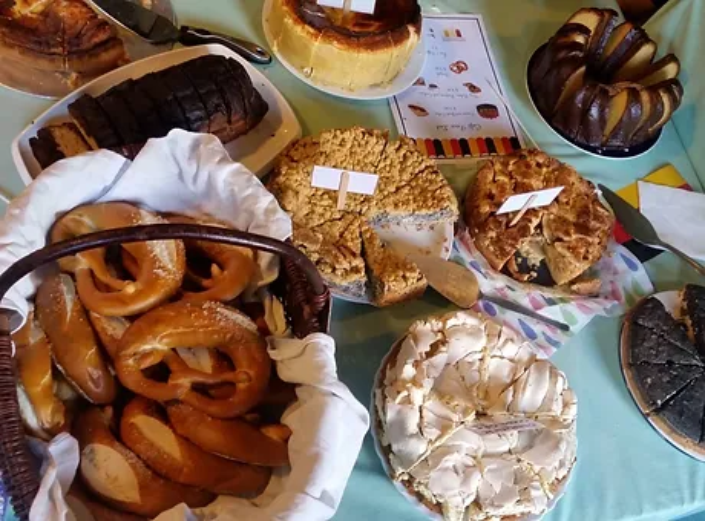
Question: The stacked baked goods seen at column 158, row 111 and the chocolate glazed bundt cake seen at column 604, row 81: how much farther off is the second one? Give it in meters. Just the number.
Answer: 0.33

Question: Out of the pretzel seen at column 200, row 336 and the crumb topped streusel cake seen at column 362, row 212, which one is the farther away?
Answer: crumb topped streusel cake

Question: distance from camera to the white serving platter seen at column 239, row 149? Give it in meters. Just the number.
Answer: 1.62

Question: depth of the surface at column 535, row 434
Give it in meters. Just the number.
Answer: 1.43

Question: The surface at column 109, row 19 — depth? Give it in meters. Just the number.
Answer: 1.63

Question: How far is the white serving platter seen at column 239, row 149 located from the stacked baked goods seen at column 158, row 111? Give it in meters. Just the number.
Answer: 0.15

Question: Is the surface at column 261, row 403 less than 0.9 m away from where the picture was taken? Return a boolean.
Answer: false

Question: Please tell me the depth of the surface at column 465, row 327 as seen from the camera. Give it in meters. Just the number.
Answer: 1.47

